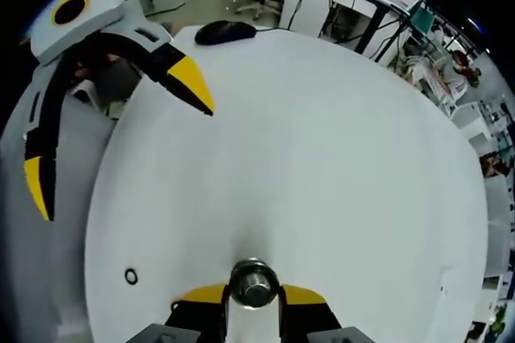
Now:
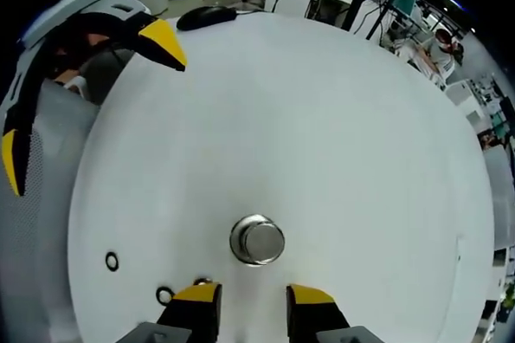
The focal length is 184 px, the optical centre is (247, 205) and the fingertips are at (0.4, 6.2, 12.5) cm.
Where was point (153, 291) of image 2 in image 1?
[168, 304]
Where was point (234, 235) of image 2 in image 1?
[234, 273]
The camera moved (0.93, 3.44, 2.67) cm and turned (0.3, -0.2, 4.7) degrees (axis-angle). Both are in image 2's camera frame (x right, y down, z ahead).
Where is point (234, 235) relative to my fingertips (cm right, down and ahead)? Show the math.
In image 1: (234, 273)
Lens distortion: too large to triangulate
Depth by eye: about 13.6 cm
Right of the camera = (x - centre x) * depth / focal length = (234 - 247) * 13.6 / 184 = -1.0 cm
Down from the camera = (y - centre y) * depth / focal length = (235 - 205) * 13.6 / 184 = 2.2 cm
Offset = (right, down, depth) - fingertips = (-1.0, 2.2, 13.6) - (0.4, 6.2, 12.5) = (-1.4, -4.0, 1.1) cm
If I closed now, would that point be between the fingertips? no
